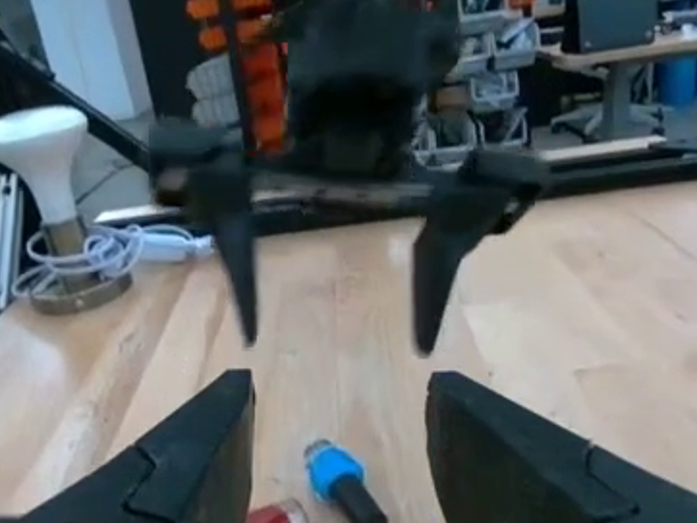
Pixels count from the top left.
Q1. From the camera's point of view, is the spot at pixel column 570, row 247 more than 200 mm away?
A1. Yes.

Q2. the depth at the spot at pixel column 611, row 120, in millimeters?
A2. The camera is 2562 mm from the spot at pixel column 611, row 120.

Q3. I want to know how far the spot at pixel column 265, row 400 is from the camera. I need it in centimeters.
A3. Its depth is about 39.1 cm.

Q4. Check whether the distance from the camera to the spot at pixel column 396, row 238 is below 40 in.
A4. Yes.

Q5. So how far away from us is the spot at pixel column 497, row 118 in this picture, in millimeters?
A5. I'd estimate 2260 mm.

